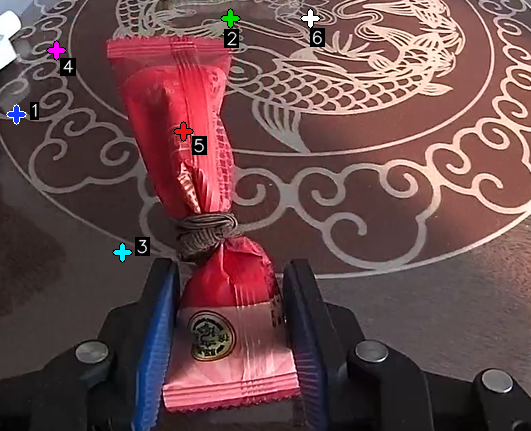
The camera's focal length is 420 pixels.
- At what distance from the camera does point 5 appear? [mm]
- roughly 99 millimeters
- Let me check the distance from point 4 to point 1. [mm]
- roughly 52 millimeters
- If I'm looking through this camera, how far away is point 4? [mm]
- roughly 205 millimeters
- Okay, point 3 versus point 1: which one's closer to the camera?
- point 3
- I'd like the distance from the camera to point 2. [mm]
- roughly 211 millimeters
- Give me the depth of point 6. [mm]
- roughly 208 millimeters
